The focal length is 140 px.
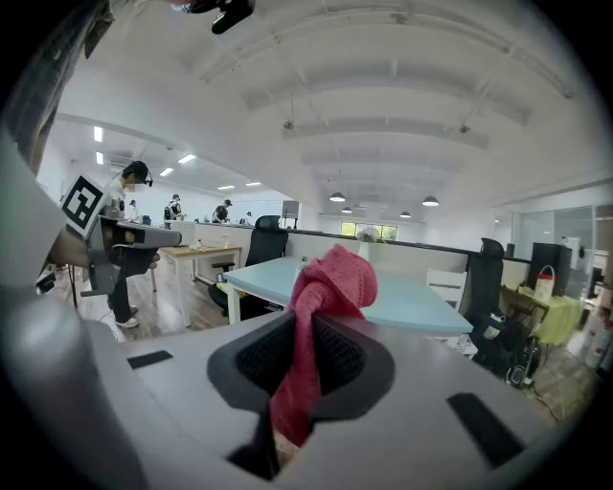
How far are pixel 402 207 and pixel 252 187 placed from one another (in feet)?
21.703

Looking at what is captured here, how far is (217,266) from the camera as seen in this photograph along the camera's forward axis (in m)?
1.235

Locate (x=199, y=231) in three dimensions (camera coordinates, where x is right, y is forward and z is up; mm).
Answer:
(-1757, 2018, 147)

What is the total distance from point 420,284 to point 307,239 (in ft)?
3.305

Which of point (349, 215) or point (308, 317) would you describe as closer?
point (308, 317)

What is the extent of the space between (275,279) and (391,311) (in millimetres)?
569

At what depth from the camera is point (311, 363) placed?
0.089 m

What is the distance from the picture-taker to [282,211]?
6.280 m

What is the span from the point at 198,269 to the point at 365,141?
4.802 meters

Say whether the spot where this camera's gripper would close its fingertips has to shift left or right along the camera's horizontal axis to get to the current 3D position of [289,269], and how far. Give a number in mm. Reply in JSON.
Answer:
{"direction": "left", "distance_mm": 116}

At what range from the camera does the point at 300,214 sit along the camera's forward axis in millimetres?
6175

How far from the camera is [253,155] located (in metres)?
3.076

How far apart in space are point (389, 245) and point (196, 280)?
285.9cm

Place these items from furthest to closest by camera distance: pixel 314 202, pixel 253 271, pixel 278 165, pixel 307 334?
1. pixel 314 202
2. pixel 278 165
3. pixel 253 271
4. pixel 307 334

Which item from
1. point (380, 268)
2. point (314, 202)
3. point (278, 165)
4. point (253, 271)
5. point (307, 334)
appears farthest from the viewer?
point (314, 202)

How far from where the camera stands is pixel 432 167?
3197 millimetres

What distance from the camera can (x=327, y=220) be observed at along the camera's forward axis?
22.705 feet

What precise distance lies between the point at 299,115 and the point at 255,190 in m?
4.028

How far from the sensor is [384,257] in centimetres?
113.3

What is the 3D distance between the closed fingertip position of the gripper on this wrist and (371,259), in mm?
1209

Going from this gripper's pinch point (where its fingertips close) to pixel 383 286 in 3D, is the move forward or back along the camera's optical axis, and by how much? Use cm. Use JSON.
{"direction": "forward", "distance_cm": 66.5}

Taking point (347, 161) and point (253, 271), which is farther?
point (347, 161)

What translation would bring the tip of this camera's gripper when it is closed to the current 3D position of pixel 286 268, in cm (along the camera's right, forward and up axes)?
(-13.7, 87.6, -14.5)

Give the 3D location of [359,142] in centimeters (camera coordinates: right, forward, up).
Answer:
(142.7, 335.8, 268.8)

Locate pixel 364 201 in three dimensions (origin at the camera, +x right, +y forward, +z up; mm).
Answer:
(2538, 6040, 1729)

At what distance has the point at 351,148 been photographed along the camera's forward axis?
3707mm
